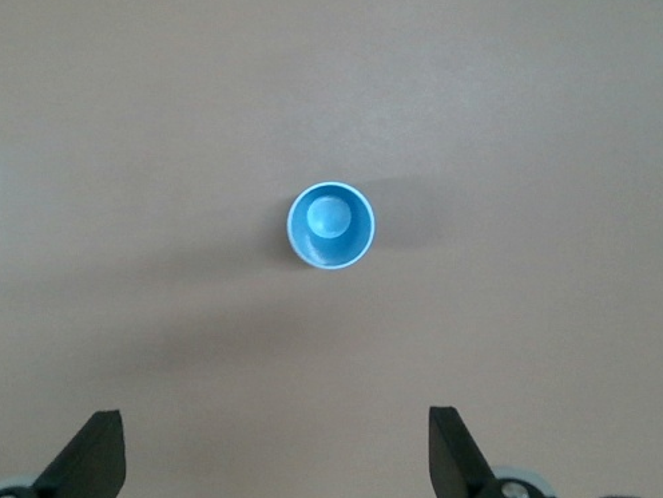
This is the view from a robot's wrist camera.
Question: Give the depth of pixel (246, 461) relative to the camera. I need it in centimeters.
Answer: 61.1 centimeters

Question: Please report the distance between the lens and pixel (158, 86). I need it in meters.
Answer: 0.542 meters

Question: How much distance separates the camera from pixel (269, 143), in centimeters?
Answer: 55.4 centimeters

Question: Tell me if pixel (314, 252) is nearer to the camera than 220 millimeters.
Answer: no

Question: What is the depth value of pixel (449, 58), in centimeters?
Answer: 54.2 centimeters

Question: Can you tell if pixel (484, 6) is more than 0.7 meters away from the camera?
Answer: no

